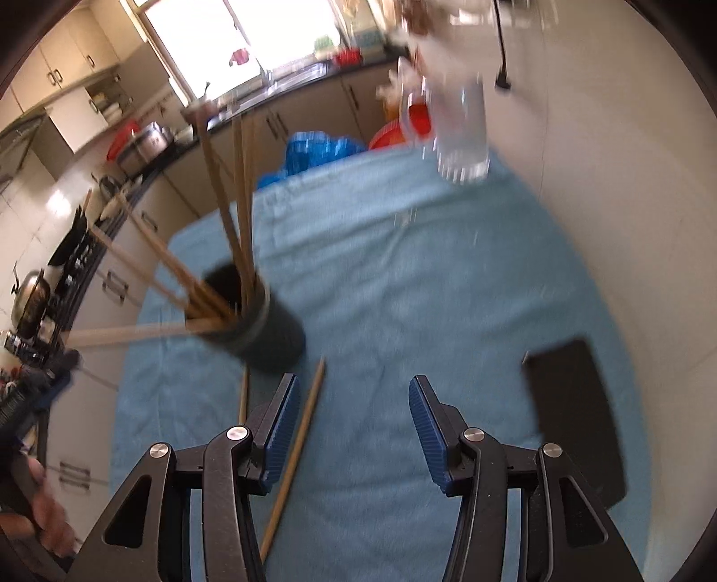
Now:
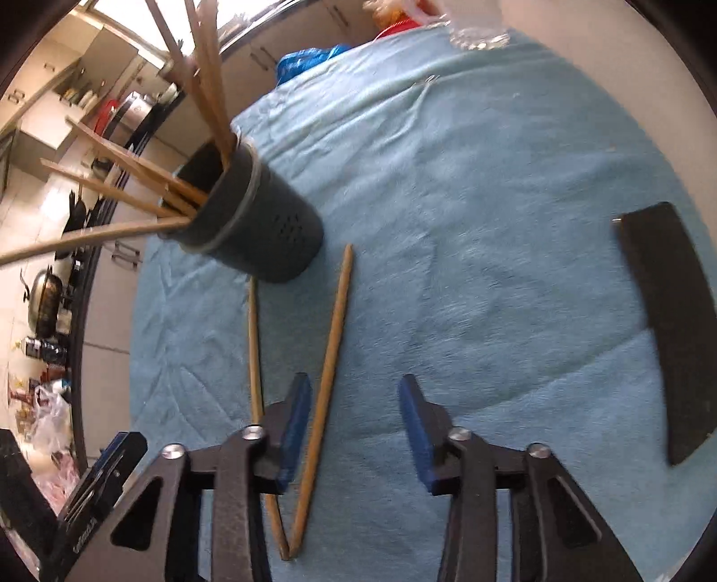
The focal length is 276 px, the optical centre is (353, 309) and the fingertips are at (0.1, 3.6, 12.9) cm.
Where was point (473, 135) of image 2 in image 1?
[430, 279]
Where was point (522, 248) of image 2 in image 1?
[446, 377]
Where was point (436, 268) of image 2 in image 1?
[381, 385]
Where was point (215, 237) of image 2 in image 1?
[229, 342]
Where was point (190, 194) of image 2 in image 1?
[214, 302]
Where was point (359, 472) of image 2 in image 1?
[315, 515]
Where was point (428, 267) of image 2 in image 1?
[376, 385]
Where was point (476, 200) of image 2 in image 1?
[420, 336]
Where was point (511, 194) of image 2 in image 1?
[448, 332]
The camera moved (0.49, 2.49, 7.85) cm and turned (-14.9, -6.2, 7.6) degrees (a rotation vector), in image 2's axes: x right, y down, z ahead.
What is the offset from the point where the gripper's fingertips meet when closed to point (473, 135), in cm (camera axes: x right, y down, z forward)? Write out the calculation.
Match in image 1: (430, 279)
Lens distortion: too large to triangulate
Depth ≈ 16.7 cm
Right of the camera ≈ 9.3 cm
Down from the camera ≈ -13.4 cm
From the fingertips = (right, down, depth) - fingertips = (9.3, -13.4, 16.7) - (0.1, 3.6, 12.9) = (9.2, -17.0, 3.8) cm
Is that point where the fingertips would close? no
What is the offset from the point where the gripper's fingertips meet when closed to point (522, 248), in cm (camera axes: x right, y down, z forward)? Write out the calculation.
Match in image 1: (446, 377)
Lens distortion: too large to triangulate
Depth ≈ 13.8 cm
Right of the camera ≈ 10.0 cm
Down from the camera ≈ -3.6 cm
From the fingertips = (right, down, depth) - fingertips = (10.0, -3.6, 13.8) - (0.1, 3.6, 12.9) = (9.9, -7.2, 0.9) cm
Is that point where the fingertips would close? no
